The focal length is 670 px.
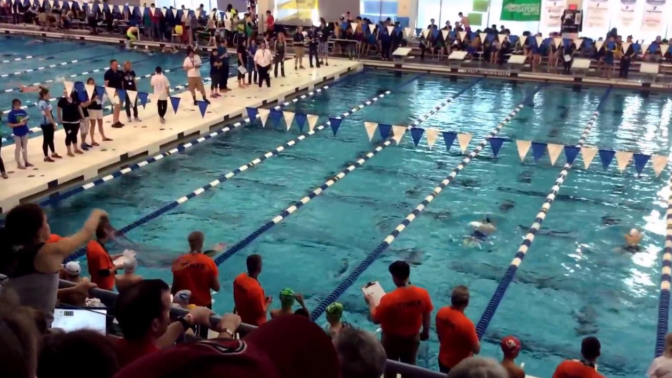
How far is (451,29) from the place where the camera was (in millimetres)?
18263

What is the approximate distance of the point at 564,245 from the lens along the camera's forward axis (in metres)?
7.47

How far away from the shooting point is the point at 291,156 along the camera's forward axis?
10.4 m

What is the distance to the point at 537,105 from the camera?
14063 millimetres

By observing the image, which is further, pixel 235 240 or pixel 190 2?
pixel 190 2

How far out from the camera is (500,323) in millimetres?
5961

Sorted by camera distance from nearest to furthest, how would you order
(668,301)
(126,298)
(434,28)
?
(126,298) < (668,301) < (434,28)

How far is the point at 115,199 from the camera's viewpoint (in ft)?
28.0

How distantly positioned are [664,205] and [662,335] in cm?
359

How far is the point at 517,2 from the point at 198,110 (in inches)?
391

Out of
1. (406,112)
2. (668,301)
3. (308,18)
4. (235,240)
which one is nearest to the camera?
(668,301)

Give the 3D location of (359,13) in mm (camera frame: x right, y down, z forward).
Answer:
(730, -5450, 20690)

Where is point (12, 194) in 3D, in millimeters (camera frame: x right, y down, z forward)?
(-3836, 60, 7887)

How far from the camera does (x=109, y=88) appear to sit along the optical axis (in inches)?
416

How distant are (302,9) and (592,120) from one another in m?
11.4

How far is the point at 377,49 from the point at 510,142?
810cm

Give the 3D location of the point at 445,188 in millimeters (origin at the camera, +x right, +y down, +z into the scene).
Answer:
(1517, -11, 9177)

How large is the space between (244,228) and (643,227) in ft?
15.6

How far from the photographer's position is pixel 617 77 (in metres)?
16.3

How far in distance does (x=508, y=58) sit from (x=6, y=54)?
44.8 ft

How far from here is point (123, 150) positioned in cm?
979

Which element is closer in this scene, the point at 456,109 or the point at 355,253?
the point at 355,253

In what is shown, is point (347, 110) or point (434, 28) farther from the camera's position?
point (434, 28)
